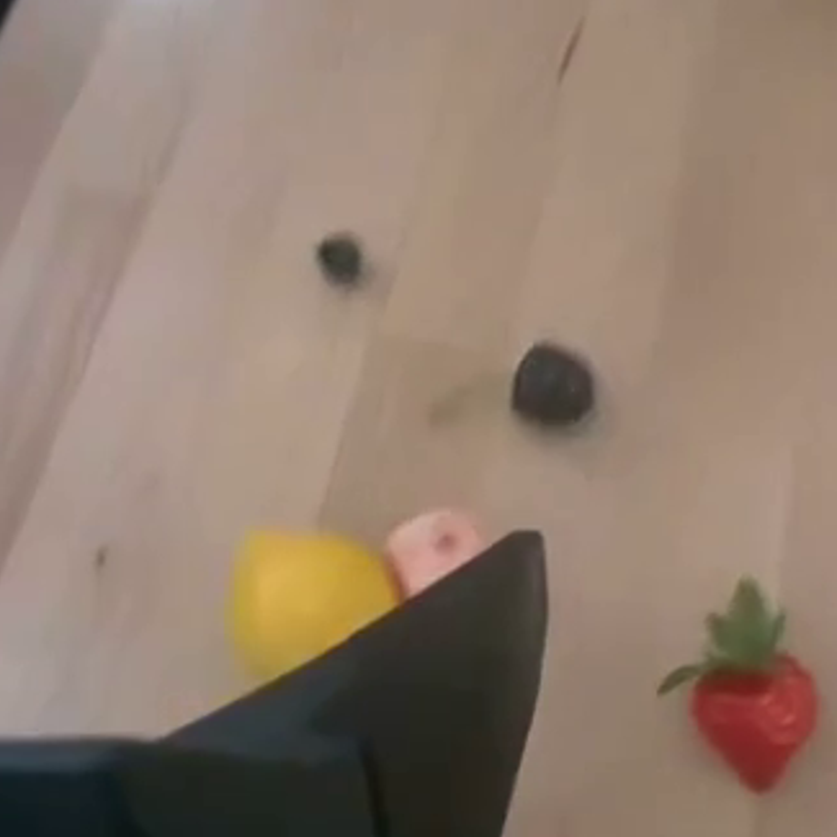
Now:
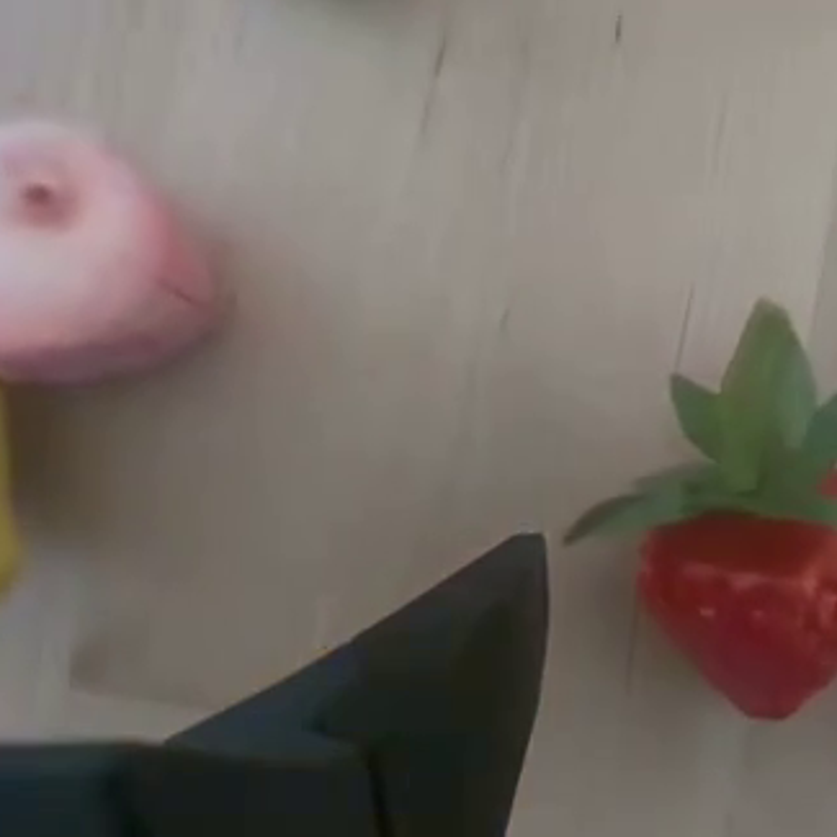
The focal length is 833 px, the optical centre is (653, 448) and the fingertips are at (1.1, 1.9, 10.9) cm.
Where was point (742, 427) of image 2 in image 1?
[736, 634]
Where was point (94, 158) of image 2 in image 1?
[464, 523]
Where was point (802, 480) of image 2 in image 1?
[764, 656]
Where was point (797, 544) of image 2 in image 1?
[762, 685]
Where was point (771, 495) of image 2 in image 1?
[749, 663]
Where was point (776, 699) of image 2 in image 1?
[757, 768]
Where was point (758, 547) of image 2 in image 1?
[744, 688]
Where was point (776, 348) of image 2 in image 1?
[751, 597]
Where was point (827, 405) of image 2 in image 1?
[773, 622]
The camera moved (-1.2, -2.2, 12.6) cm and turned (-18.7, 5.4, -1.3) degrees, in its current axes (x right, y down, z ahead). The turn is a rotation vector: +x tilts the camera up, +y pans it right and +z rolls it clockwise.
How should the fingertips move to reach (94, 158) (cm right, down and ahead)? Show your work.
In image 1: (464, 523)
Lens distortion: small
Corrected for the turn = (464, 523) rotated by (18.7, -5.4, 1.3) degrees = (374, 240)
Shift in x = 374 − 94 = 280 px
Pixels from centre = 374 − 653 = -279 px
Depth = (focal length × move right − pixels from centre × move ahead) ÷ shift = (833 × (-1.2) − (-279) × 12.6) ÷ 280 = (-999.6 − (-3515.4)) ÷ 280 = 2515.8 ÷ 280 = 9.0 cm
Right of the camera = (x − centre x) × depth ÷ focal length = (94 − 653) × 9.0 ÷ 833 = -6.0 cm
Down from the camera = (y − centre y) × depth ÷ focal length = (158 − 448) × 9.0 ÷ 833 = -3.1 cm
From the fingertips = (right, down, depth) − fingertips = (-6.0, -3.1, 9.0) − (1.1, 1.9, 10.9) = (-7.1, -5.0, -1.9) cm
If I closed now, would that point be between the fingertips? no
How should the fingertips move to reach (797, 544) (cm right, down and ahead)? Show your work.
In image 1: (762, 685)
Lens distortion: small
Corrected for the turn = (762, 685) rotated by (18.7, -5.4, 1.3) degrees = (678, 408)
Shift in y = 408 − 544 = -136 px
Pixels from centre = 408 − 448 = -40 px
Depth = (focal length × move down − pixels from centre × move ahead) ÷ shift = (833 × (-2.2) − (-40) × 12.6) ÷ (-136) = (-1832.6 − (-504)) ÷ (-136) = -1328.6 ÷ (-136) = 9.8 cm
Right of the camera = (x − centre x) × depth ÷ focal length = (797 − 653) × 9.8 ÷ 833 = 1.7 cm
Down from the camera = (y − centre y) × depth ÷ focal length = (544 − 448) × 9.8 ÷ 833 = 1.1 cm
From the fingertips = (right, down, depth) − fingertips = (1.7, 1.1, 9.8) − (1.1, 1.9, 10.9) = (0.6, -0.8, -1.1) cm
If I closed now, would that point be between the fingertips? maybe
